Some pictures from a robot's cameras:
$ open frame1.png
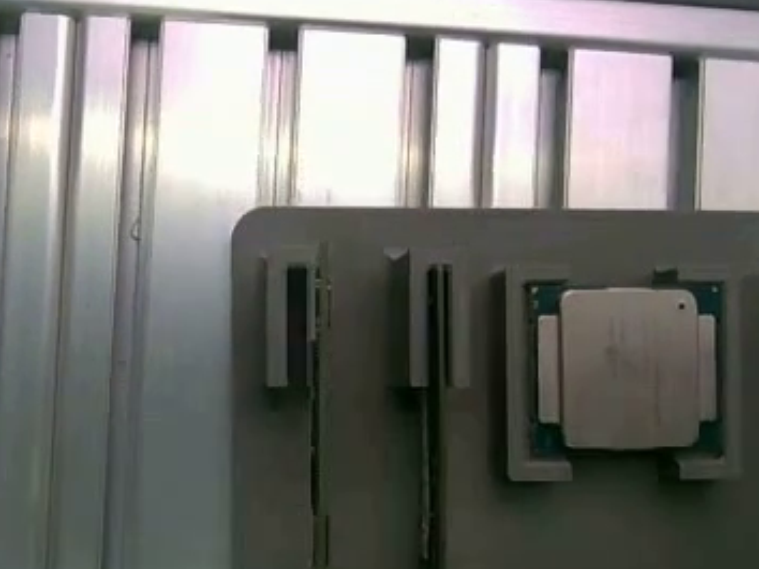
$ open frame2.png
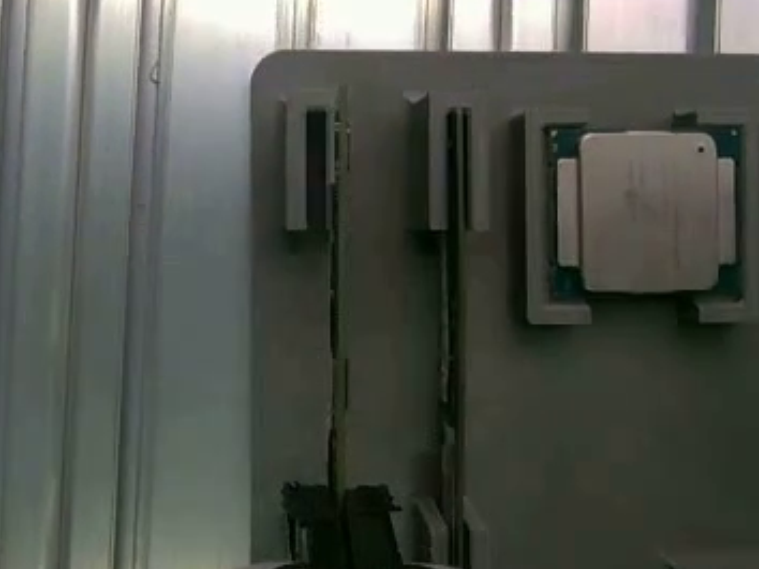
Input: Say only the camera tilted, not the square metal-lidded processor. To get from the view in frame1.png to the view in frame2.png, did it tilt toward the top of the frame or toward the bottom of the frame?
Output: toward the bottom of the frame
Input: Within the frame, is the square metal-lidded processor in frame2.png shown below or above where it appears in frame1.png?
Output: above
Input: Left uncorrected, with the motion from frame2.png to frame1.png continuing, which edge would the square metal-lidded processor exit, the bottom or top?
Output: bottom
